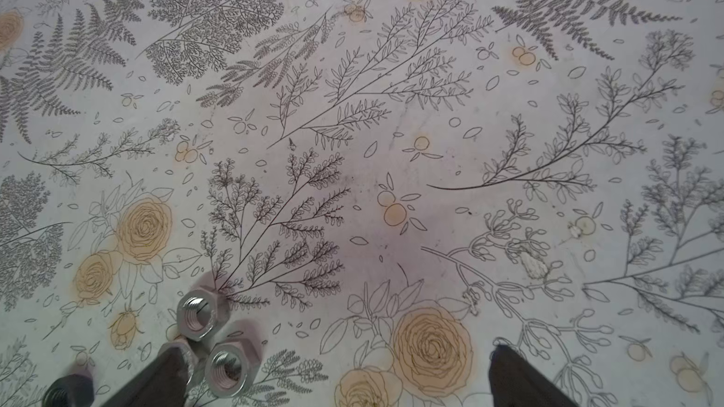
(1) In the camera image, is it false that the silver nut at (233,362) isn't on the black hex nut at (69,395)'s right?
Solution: yes
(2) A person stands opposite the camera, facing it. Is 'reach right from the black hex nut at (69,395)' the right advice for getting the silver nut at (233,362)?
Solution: no
